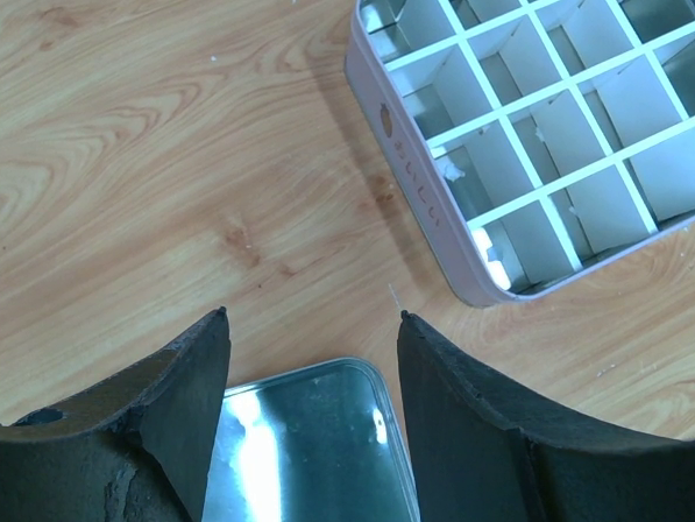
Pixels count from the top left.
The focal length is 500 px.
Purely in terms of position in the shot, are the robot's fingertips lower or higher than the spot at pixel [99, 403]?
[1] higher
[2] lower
1
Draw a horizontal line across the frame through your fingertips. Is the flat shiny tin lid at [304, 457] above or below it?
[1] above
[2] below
2
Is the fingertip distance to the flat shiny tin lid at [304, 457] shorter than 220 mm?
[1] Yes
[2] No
1
